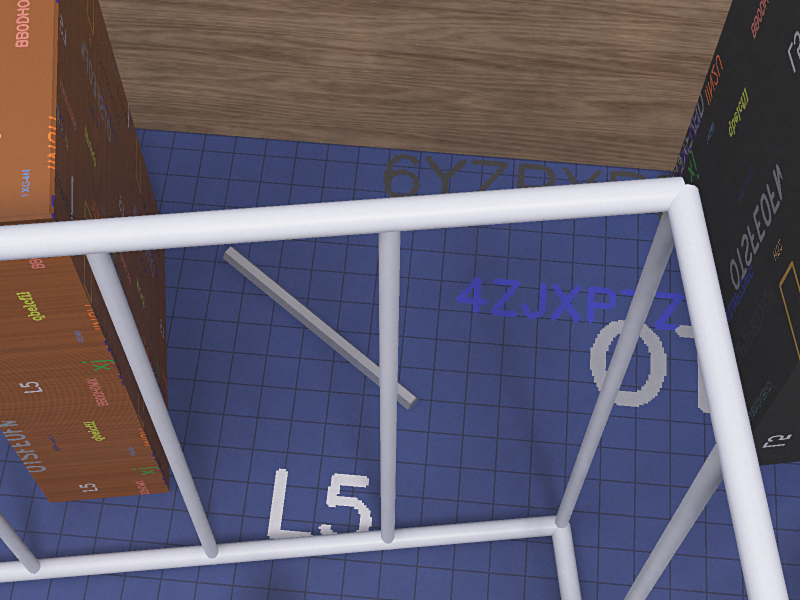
The distance between the lens and pixel (330,477) is 42.9 centimeters.
The camera is separated from pixel (242,86) by 125.4 centimeters.
From where the picture was taken, pixel (83,249) is about 24.0 centimeters away.
